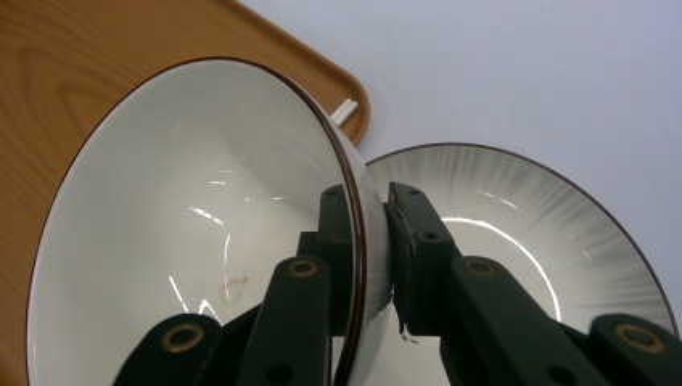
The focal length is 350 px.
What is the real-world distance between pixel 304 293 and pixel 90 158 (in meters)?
0.12

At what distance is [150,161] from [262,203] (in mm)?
54

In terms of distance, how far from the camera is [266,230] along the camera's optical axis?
0.18 meters

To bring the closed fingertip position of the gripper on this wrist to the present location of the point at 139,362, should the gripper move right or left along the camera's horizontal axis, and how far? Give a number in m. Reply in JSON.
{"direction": "left", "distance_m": 0.038}

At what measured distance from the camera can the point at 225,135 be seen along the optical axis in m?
0.15

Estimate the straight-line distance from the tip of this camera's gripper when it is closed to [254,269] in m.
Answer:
0.09

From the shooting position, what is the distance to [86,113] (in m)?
0.24

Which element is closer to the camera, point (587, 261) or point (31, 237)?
point (587, 261)

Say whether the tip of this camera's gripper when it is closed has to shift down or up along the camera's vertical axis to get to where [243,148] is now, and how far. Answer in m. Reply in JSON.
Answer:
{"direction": "up", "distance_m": 0.026}

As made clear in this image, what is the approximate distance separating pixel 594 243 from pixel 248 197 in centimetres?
17.4

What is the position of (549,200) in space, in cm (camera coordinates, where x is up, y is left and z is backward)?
(-0.4, -10.9, -18.2)

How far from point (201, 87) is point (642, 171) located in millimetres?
242

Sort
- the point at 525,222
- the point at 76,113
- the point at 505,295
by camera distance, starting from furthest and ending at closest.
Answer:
the point at 76,113 → the point at 525,222 → the point at 505,295

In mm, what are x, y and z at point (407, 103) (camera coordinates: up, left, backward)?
(58, -44, -229)

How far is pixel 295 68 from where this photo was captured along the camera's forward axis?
0.782 feet

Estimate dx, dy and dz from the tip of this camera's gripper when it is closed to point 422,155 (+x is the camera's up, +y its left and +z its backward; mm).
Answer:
(26, -35, -73)

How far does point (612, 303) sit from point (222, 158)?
0.655 feet

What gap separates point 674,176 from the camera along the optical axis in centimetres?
20.2

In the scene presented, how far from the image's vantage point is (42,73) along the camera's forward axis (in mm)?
254

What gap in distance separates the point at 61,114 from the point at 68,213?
0.487 feet

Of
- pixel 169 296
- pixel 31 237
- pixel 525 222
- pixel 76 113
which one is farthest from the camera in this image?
pixel 76 113

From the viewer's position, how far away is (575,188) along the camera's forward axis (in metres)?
0.17

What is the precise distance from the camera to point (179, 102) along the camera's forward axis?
5.16 inches

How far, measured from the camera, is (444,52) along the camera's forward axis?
0.784ft

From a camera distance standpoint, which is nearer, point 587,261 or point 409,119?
point 587,261

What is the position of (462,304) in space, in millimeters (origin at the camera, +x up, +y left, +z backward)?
(-20, -22, -62)

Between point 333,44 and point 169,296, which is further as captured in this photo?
point 333,44
